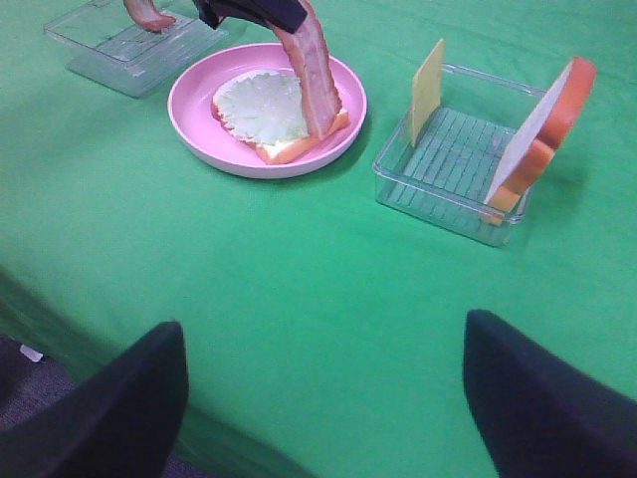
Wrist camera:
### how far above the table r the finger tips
The fingertips are 23.4 cm off the table.

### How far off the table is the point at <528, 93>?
Measured up from the table, the point at <528, 93> is at 3.9 cm.

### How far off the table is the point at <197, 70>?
Measured up from the table, the point at <197, 70> is at 2.3 cm.

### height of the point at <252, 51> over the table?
The point at <252, 51> is 2.5 cm above the table.

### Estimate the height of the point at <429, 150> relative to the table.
Measured up from the table, the point at <429, 150> is at 0.0 cm.

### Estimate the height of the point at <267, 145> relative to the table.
The point at <267, 145> is 2.3 cm above the table.

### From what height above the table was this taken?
The lens's height over the table is 34.6 cm.

